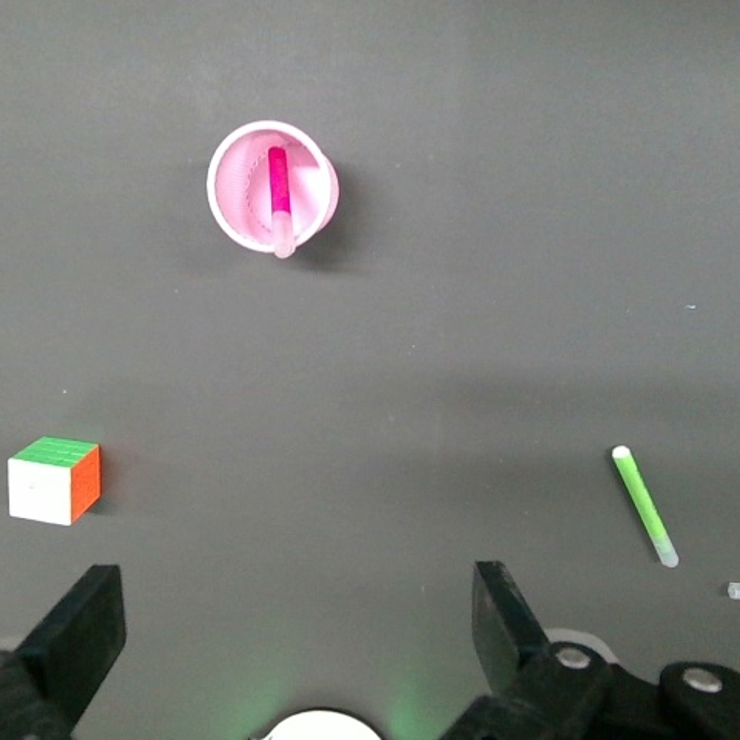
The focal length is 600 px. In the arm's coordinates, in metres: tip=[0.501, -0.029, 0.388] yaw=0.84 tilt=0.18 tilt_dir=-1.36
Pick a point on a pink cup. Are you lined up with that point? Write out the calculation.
Pink cup: pixel (238, 188)
Where the gripper would land: (372, 343)
Offset right in the image ≈ -0.104 m
Offset up in the image ≈ 0.136 m
Image right, in the arm's axes = (cos(yaw), sin(yaw)) = (cos(0.84), sin(0.84)) = (0.667, 0.745)
Image up, in the arm's axes = (-sin(yaw), cos(yaw)) = (-0.745, 0.667)
Move = offset right * image right + offset up * image up = -0.104 * (0.667, 0.745) + 0.136 * (-0.745, 0.667) = (-0.171, 0.013) m
New position = tip + move = (0.501, -0.029) + (-0.171, 0.013) = (0.330, -0.016) m
Distance to move = sqrt((-0.171)^2 + 0.013^2) = 0.171 m
Lined up (within 0.02 m)? 0.171 >= 0.02, so no
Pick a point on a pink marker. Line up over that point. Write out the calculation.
Pink marker: pixel (276, 154)
Where the gripper would land: (372, 343)
Offset right in the image ≈ -0.071 m
Offset up in the image ≈ 0.160 m
Image right, in the arm's axes = (cos(yaw), sin(yaw)) = (cos(0.84), sin(0.84)) = (0.667, 0.745)
Image up, in the arm's axes = (-sin(yaw), cos(yaw)) = (-0.745, 0.667)
Move = offset right * image right + offset up * image up = -0.071 * (0.667, 0.745) + 0.160 * (-0.745, 0.667) = (-0.167, 0.054) m
New position = tip + move = (0.501, -0.029) + (-0.167, 0.054) = (0.334, 0.025) m
Distance to move = sqrt((-0.167)^2 + 0.054^2) = 0.176 m
Lined up before moving (within 0.02 m)? 0.176 >= 0.02, so no
